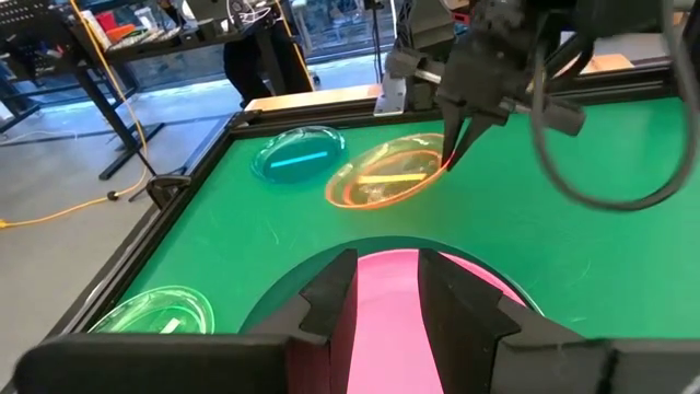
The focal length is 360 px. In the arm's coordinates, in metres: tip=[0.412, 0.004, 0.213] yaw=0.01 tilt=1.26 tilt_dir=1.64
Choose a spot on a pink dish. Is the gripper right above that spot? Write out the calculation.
Pink dish: pixel (392, 366)
Spot straight below the gripper: below the picture
Gap right in the picture ≈ -0.015 m
Gap up in the picture ≈ 0.057 m
Picture right, in the arm's axes = (cos(yaw), sin(yaw)) = (cos(0.01), sin(0.01)) = (1.000, 0.010)
Picture up, in the arm's axes = (-sin(yaw), cos(yaw)) = (-0.010, 1.000)
Move = gap right · picture right + gap up · picture up = -0.015 · (1.000, 0.010) + 0.057 · (-0.010, 1.000) = (-0.016, 0.057) m
Target = tip + move = (0.412, 0.004) + (-0.016, 0.057) = (0.396, 0.061) m
Length of the move = √((-0.016)² + 0.057²) = 0.059 m
Lined up (within 0.02 m)? 0.059 ≥ 0.02, so no
